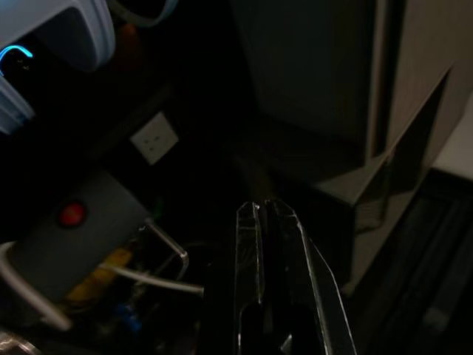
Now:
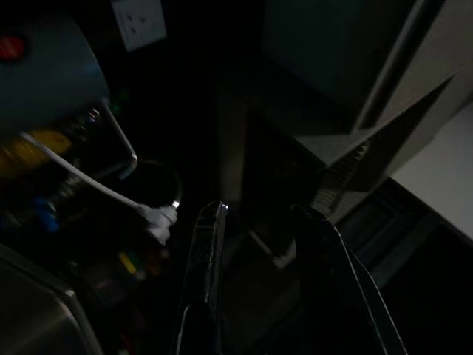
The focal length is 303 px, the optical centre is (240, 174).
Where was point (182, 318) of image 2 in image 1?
on the gripper
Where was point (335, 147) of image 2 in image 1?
[355, 186]
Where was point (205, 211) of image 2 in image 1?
on the gripper
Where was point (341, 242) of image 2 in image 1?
on the gripper
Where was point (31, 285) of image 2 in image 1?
out of view
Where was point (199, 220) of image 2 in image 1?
on the gripper
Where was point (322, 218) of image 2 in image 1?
on the gripper
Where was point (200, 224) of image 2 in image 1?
on the gripper
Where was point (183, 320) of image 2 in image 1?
on the gripper
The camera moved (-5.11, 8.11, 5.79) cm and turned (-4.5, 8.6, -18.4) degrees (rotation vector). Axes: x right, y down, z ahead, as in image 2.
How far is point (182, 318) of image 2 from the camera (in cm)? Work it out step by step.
Match in image 1: it moves with the camera, so can't triangulate
Depth by eye ≈ 6.0 cm
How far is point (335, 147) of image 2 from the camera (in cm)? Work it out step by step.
Match in image 1: (355, 186)
Lens distortion: small
Without the rotation = (355, 186) rotated by (4.5, -8.6, 18.4) degrees = (300, 190)
Shift in y = 190 − 147 = 43 px
Pixels from centre = 190 − 174 = 16 px
Depth = (focal length × move down − pixels from centre × move ahead) ÷ shift = (303 × 8.11 − 16 × 5.79) ÷ 43 = (2457.33 − 92.64) ÷ 43 = 2364.69 ÷ 43 = 55.0 cm
